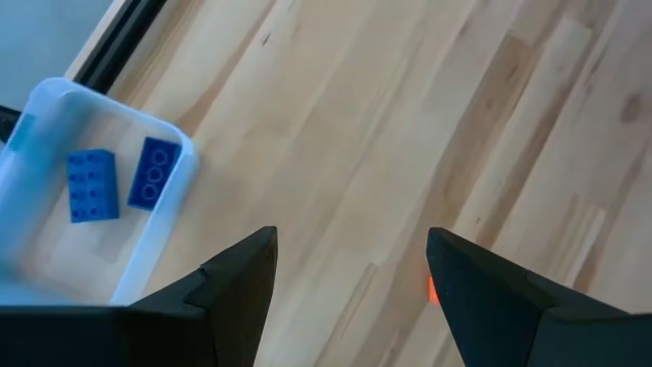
Along the gripper's pointing direction, how far is the fingertip plane from the blue block at x=92, y=163? Use metres. Tell me briefly.

Looks like 0.187 m.

